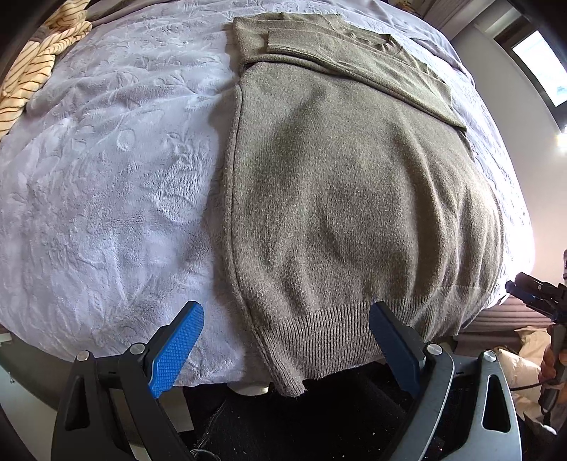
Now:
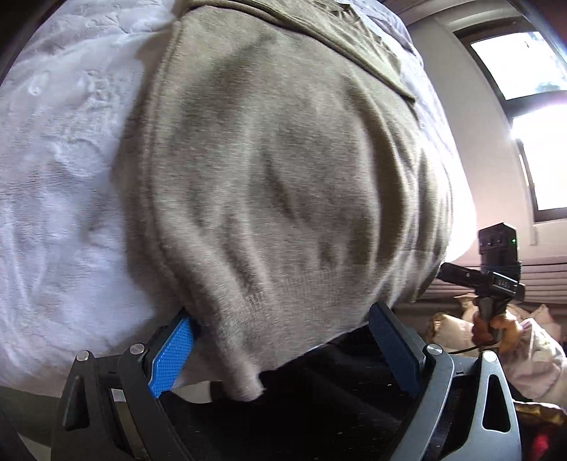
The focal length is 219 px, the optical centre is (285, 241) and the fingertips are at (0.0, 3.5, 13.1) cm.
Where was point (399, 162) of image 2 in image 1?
[439, 205]
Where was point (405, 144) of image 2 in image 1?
[447, 185]
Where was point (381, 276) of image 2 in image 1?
[418, 310]
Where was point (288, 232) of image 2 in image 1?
[337, 271]
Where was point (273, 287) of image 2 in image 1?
[319, 313]
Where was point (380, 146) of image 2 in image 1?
[420, 193]
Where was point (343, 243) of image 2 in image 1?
[383, 281]
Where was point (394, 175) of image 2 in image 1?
[432, 219]
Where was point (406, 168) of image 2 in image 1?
[446, 210]
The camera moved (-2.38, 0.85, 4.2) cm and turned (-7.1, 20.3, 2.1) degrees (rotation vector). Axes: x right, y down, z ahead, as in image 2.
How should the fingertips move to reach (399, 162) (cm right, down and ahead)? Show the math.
Same point in image 1: (439, 205)
Lens distortion: too large to triangulate
Estimated depth ≈ 17.1 cm
Right of the camera ≈ 10.4 cm
Down from the camera ≈ -7.3 cm
Offset = (right, down, depth) - fingertips = (10.4, -7.3, 17.1) - (0.0, 3.5, 13.1) = (10.4, -10.8, 4.0) cm
Is that point where the fingertips would close? no
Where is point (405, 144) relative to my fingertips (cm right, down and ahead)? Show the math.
Same point in image 1: (447, 185)
Lens distortion: too large to triangulate
Estimated depth ≈ 20.5 cm
Right of the camera ≈ 13.7 cm
Down from the camera ≈ -11.1 cm
Offset = (right, down, depth) - fingertips = (13.7, -11.1, 20.5) - (0.0, 3.5, 13.1) = (13.7, -14.6, 7.4) cm
Is that point where the fingertips would close? no
